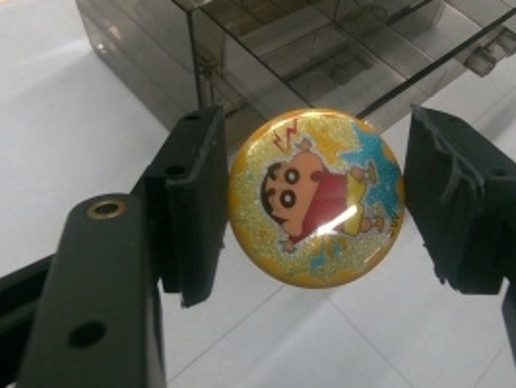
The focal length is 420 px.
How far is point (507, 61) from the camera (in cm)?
33.1
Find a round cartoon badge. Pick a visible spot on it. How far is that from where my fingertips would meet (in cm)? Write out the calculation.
Where the fingertips would meet: pixel (307, 162), depth: about 10.8 cm
Round cartoon badge: pixel (315, 179), depth: about 9.4 cm
Ahead = object depth - fingertip depth = 9.4 - 10.8 = -1.4 cm
Right of the fingertips: about 0.1 cm
Down from the fingertips: about 0.4 cm
Total distance = sqrt(ahead^2 + right^2 + down^2) = sqrt((-1.4)^2 + 0.1^2 + 0.4^2) = 1.5 cm
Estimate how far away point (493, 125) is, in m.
0.29
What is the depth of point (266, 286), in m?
0.21
